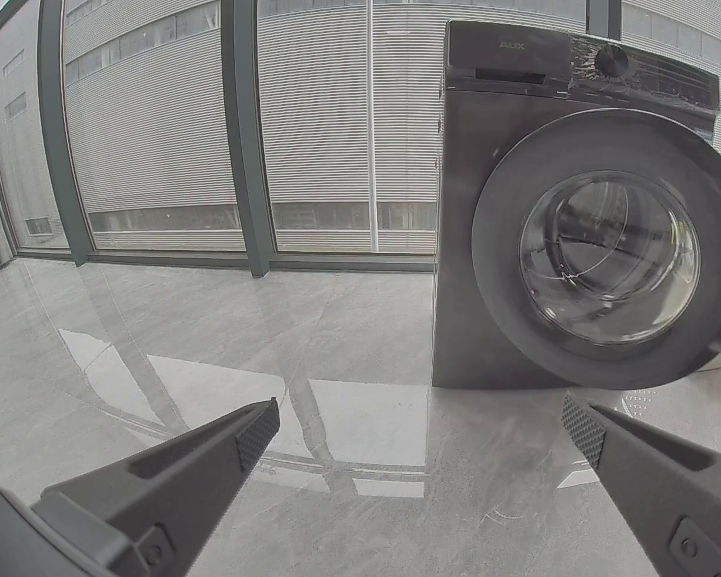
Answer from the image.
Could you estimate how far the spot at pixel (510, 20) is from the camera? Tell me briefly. Looks like 0.806m.
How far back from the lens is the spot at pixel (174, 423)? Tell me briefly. Maybe 0.751m.
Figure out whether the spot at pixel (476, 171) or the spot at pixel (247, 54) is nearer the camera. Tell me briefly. The spot at pixel (476, 171) is closest.
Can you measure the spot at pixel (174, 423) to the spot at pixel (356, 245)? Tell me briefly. Around 1.030m, point to point.
